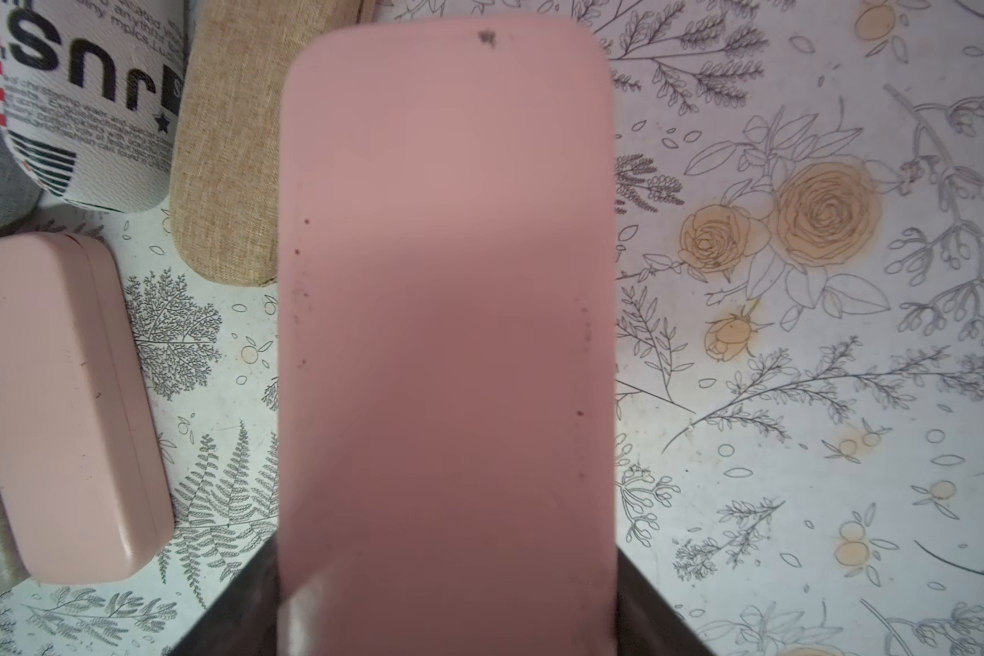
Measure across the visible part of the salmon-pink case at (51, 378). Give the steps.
Real size ≈ 16.3 cm
Edge pixels: (18, 235), (98, 581)
Size in the image = √((98 - 18)² + (581 - 235)²) = 355 px
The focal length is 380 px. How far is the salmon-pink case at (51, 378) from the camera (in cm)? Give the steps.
Depth = focal length × real size / size in the image = 380 × 16.3 / 355 = 17.4 cm
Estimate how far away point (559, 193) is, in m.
0.071
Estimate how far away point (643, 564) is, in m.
0.188
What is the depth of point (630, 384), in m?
0.179
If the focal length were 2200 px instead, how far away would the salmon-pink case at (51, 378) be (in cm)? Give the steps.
Depth = focal length × real size / size in the image = 2200 × 16.3 / 355 = 101.0 cm
